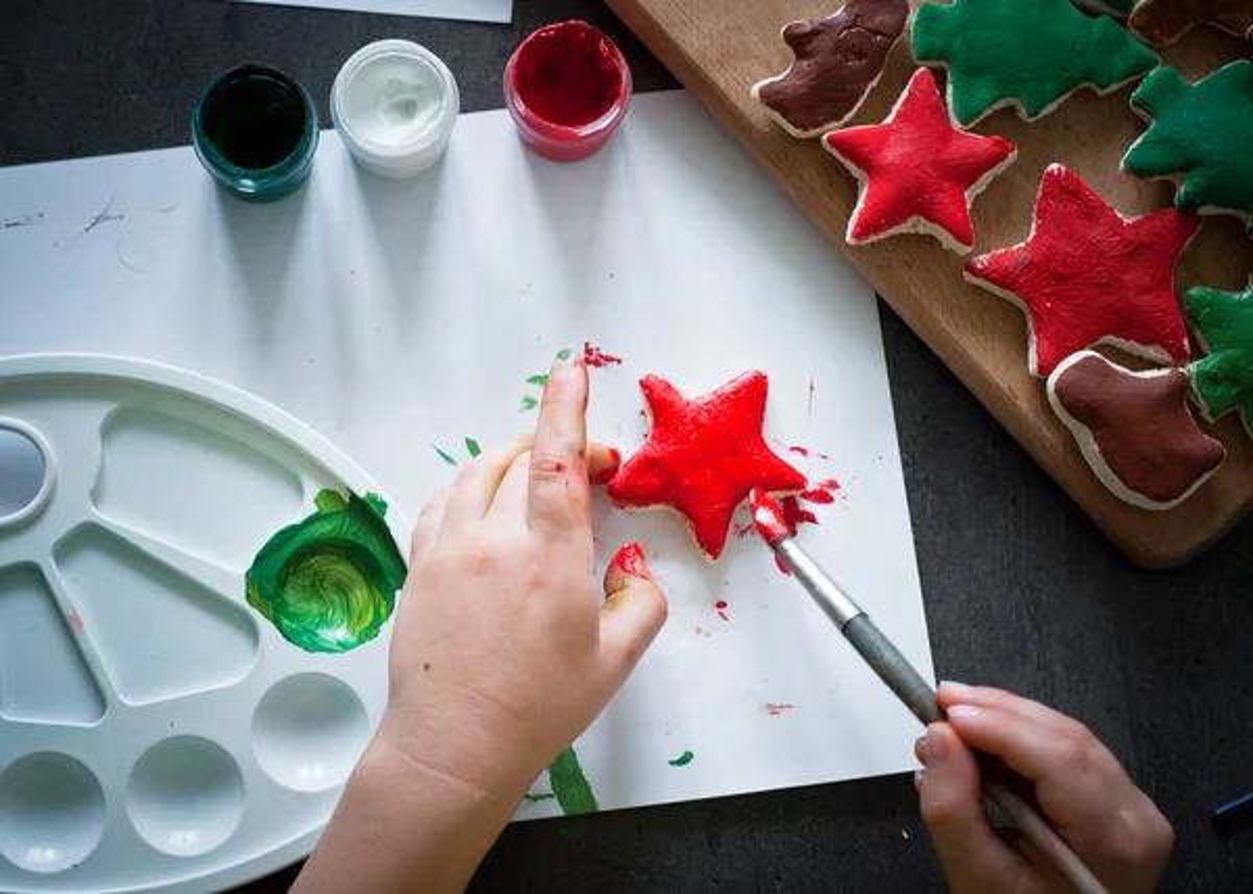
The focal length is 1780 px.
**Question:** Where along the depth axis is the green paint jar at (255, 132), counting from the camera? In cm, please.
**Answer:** 53.2 cm

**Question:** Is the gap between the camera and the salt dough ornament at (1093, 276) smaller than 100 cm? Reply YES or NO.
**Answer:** YES

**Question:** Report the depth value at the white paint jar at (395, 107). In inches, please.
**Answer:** 21.1 in

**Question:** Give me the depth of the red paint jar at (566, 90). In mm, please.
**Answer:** 539 mm

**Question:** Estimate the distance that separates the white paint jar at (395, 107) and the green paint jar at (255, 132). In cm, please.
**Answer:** 4.2 cm

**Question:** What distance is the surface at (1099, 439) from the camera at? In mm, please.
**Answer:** 520 mm

